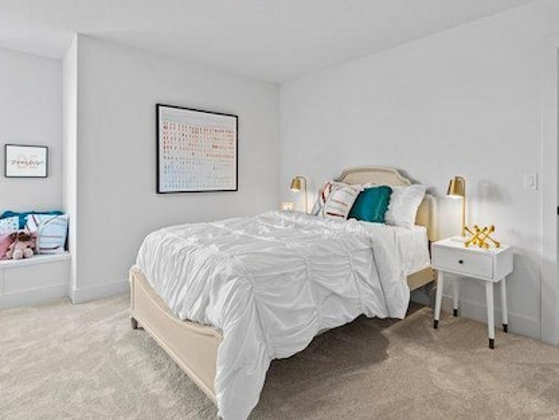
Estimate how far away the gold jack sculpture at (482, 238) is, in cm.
272.3
